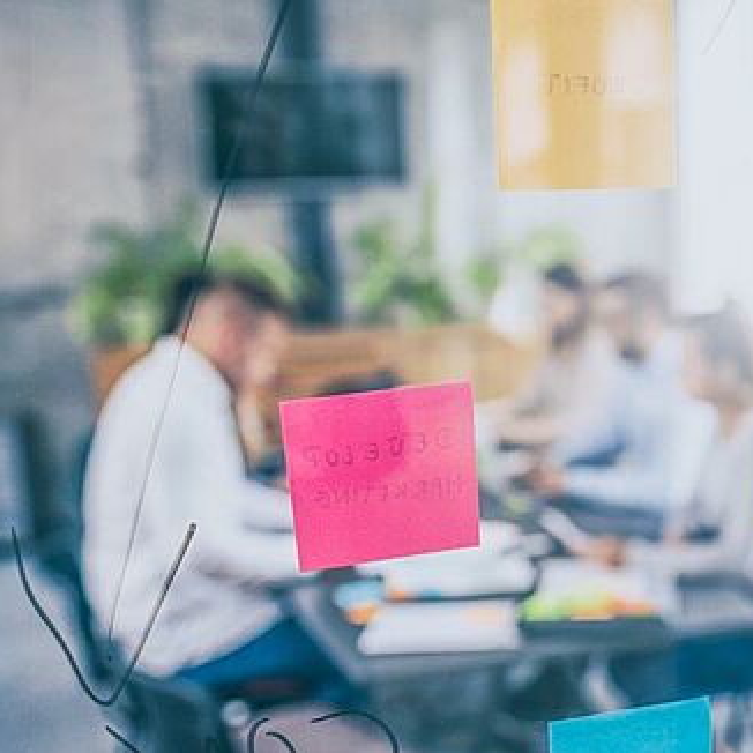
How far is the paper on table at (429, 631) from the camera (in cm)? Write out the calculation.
Opposite edges: (359, 633), (519, 628)
Actual size ≈ 23.9 cm
Size in the image = √((519 - 359)² + (633 - 628)²) = 160 px
Focal length ≈ 1220 px
Depth = focal length × actual size / size in the image = 1220 × 23.9 / 160 = 182.2 cm
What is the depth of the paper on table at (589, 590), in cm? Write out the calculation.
Opposite edges: (523, 601), (677, 601)
Actual size ≈ 24.6 cm
Size in the image = 677 - 523 = 154 px
Depth = focal length × actual size / size in the image = 1220 × 24.6 / 154 = 194.9 cm
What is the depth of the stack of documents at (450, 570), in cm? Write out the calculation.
Opposite edges: (357, 569), (532, 558)
Actual size ≈ 28.9 cm
Size in the image = √((532 - 357)² + (569 - 558)²) = 175 px
Depth = focal length × actual size / size in the image = 1220 × 28.9 / 175 = 201.5 cm
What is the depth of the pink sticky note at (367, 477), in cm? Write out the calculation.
Opposite edges: (288, 488), (477, 465)
Actual size ≈ 9.8 cm
Size in the image = √((477 - 288)² + (488 - 465)²) = 190 px
Depth = focal length × actual size / size in the image = 1220 × 9.8 / 190 = 62.9 cm
